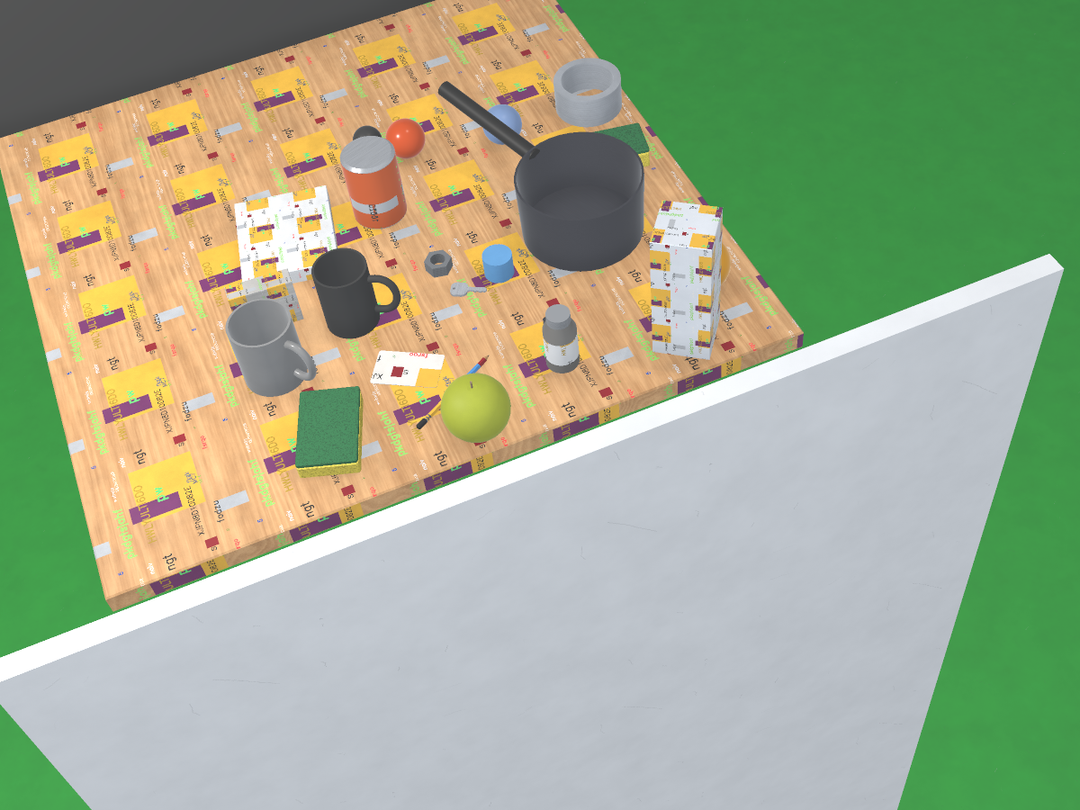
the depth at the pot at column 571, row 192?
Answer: 189 centimetres.
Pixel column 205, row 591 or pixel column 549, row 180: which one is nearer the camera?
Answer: Pixel column 205, row 591.
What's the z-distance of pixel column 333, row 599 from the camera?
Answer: 108 centimetres.
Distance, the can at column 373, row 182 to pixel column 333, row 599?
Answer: 86 centimetres.
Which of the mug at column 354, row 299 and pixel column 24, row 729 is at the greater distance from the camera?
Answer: The mug at column 354, row 299.
